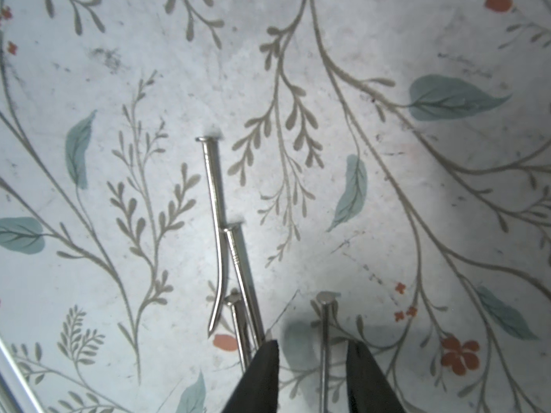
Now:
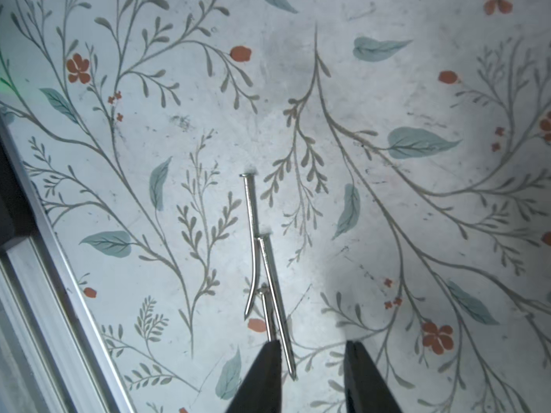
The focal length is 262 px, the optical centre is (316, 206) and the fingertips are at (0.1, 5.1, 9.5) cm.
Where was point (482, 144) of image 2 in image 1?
[537, 102]
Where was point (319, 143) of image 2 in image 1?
[311, 95]
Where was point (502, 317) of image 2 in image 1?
[542, 331]
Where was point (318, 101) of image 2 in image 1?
[311, 31]
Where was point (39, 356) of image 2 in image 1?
out of view
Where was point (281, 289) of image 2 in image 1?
[257, 296]
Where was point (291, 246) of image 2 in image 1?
[271, 240]
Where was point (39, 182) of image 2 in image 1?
out of view
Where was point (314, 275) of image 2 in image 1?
[302, 278]
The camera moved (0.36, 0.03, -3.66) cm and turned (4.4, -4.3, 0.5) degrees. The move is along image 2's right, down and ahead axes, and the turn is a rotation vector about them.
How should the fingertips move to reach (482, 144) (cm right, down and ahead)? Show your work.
Same point in image 1: (537, 102)
Lens distortion: small
Without the rotation = (537, 102) rotated by (-4.4, 4.3, -0.5) degrees = (565, 116)
Disparity in x = 565 - 482 = 83 px
Pixels from centre = 565 - 316 = 249 px
Depth = (focal length * move right - pixels from centre * move ahead) / disparity = (262 * 0.36 - 249 * (-3.66)) / 83 = (94.32 - (-911.34)) / 83 = 1005.66 / 83 = 12.1 cm
Right of the camera ~ 7.7 cm
Down from the camera ~ -2.7 cm
From the fingertips = (right, down, depth) - fingertips = (7.7, -2.7, 12.1) - (0.1, 5.1, 9.5) = (7.6, -7.8, 2.6) cm
Would closing now pinch that exact spot? no
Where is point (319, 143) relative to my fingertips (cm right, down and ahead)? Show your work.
Same point in image 1: (311, 95)
Lens distortion: small
Without the rotation = (311, 95) rotated by (-4.4, 4.3, -0.5) degrees = (330, 118)
Disparity in y = 118 - 143 = -25 px
Pixels from centre = 118 - 206 = -88 px
Depth = (focal length * move down - pixels from centre * move ahead) / disparity = (262 * 0.03 - (-88) * (-3.66)) / (-25) = (7.86 - 322.08) / (-25) = -314.22 / (-25) = 12.6 cm
Right of the camera ~ 0.1 cm
Down from the camera ~ -2.8 cm
From the fingertips = (right, down, depth) - fingertips = (0.1, -2.8, 12.6) - (0.1, 5.1, 9.5) = (0.0, -7.9, 3.1) cm
Would closing now pinch that exact spot? no
